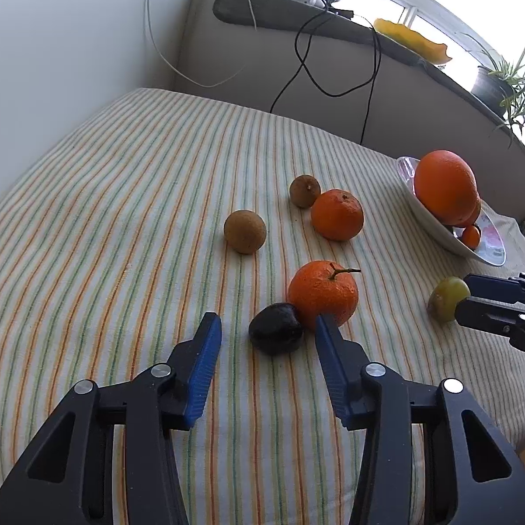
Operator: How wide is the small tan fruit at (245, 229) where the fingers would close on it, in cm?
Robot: 2.6
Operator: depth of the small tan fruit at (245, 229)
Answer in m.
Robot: 0.154
